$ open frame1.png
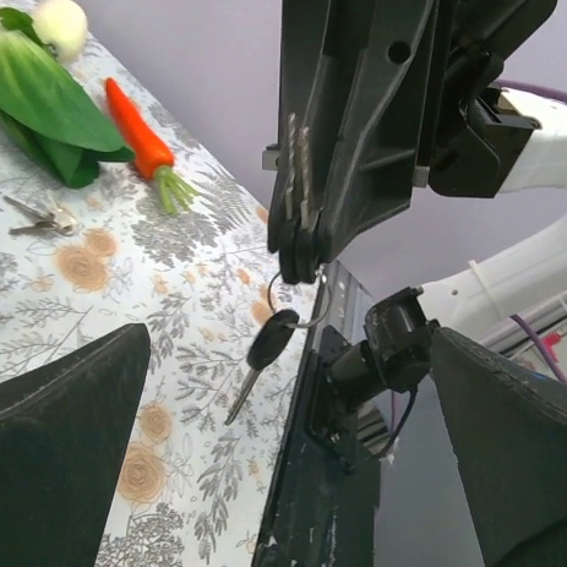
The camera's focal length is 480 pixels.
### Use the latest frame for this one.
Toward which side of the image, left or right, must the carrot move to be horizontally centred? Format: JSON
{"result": "right"}

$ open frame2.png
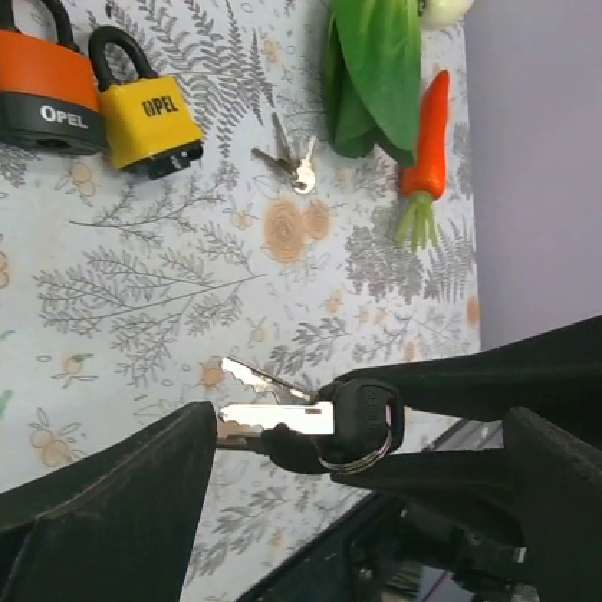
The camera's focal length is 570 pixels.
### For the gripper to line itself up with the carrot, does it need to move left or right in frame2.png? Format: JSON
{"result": "right"}

